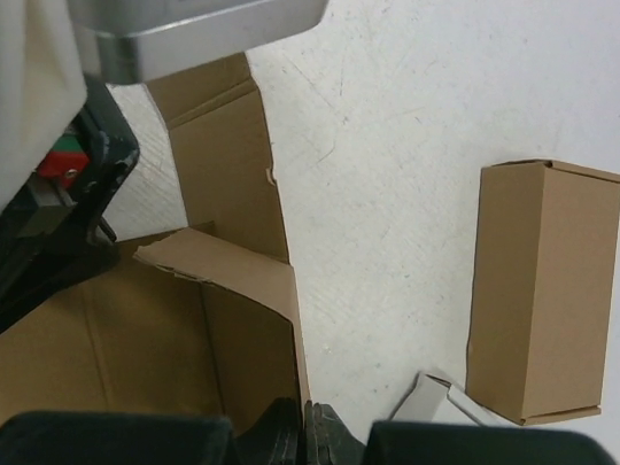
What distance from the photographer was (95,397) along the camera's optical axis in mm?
215

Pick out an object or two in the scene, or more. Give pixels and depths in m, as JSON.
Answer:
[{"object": "carton", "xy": [542, 288], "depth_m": 0.303}, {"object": "paper box", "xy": [217, 168], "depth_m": 0.203}]

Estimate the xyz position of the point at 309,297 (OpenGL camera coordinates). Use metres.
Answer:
(-0.001, -0.040, -0.279)

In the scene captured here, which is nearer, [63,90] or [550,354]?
[63,90]

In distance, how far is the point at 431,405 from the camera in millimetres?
306

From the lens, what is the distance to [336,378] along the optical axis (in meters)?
0.293

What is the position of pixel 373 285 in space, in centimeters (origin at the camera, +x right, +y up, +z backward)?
(4.2, -3.5, -30.2)

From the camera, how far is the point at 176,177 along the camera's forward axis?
236mm

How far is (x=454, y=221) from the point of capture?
0.334 m

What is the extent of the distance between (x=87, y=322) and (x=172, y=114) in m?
0.106

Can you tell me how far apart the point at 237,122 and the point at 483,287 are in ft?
0.768

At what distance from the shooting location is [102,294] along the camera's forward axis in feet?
0.691

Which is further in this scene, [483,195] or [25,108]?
[483,195]

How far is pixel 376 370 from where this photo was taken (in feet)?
1.010

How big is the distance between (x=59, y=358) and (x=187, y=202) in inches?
3.76

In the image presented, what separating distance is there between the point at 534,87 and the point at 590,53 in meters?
0.084

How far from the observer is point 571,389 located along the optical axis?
32.4 centimetres

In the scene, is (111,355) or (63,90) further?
(111,355)
